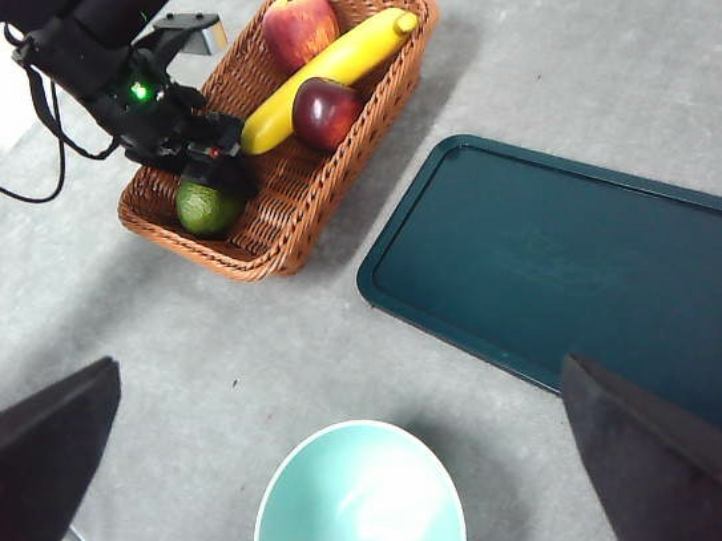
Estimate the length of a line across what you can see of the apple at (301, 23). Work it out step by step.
Physical size ≈ 7.0 cm
Opposite edges: (268, 48), (329, 3)
Apparent size = √((329 - 268)² + (48 - 3)²) = 76 px
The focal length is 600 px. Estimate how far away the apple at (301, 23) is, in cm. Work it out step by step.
Distance = focal length × physical size / apparent size = 600 × 7.0 / 76 = 55.3 cm
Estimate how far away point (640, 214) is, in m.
0.406
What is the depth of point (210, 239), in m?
0.517
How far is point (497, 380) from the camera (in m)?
0.390
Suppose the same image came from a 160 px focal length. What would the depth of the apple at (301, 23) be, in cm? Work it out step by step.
Distance = focal length × physical size / apparent size = 160 × 7.0 / 76 = 14.7 cm
